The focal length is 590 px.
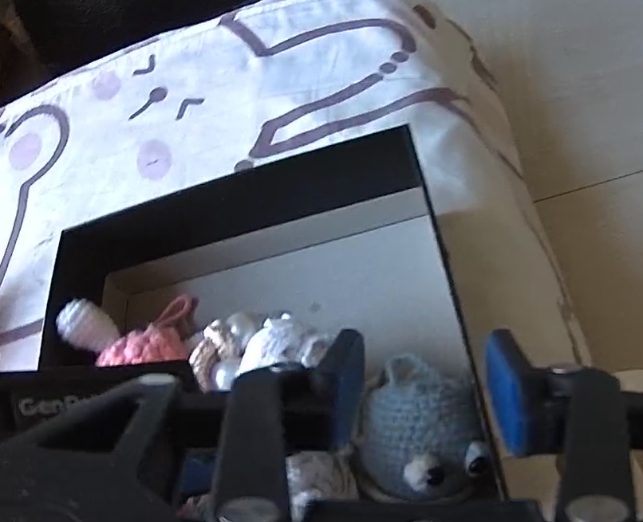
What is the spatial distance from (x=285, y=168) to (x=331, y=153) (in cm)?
2.4

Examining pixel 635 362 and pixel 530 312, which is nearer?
pixel 530 312

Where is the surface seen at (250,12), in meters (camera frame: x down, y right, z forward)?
(-0.212, -0.068, 0.482)

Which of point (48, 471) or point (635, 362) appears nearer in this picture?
point (48, 471)

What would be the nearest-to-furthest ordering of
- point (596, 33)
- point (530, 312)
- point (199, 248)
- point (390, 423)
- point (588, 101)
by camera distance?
point (390, 423) < point (530, 312) < point (199, 248) < point (588, 101) < point (596, 33)

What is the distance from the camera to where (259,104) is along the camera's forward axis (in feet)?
1.38

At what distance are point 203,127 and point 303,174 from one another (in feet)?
0.56

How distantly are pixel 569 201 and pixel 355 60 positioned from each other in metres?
0.23

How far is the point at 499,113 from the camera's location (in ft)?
1.57

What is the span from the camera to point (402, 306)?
0.29 m

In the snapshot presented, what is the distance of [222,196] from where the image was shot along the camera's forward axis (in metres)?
0.30

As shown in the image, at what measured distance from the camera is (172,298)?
1.121 ft

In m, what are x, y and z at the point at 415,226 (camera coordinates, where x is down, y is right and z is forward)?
(-0.018, 0.050, 0.315)

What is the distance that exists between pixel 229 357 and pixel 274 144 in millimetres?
187

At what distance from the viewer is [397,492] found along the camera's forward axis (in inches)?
8.09

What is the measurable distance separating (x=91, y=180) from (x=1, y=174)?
5.51 inches

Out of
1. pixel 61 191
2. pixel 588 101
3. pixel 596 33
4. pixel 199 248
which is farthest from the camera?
pixel 596 33

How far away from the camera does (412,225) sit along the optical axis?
0.32 meters

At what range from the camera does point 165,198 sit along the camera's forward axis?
296 mm

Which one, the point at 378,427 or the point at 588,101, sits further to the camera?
the point at 588,101

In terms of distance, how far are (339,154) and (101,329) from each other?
14.9cm

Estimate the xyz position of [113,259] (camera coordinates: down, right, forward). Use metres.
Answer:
(0.001, -0.120, 0.327)

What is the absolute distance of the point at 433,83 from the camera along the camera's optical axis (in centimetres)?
38.5
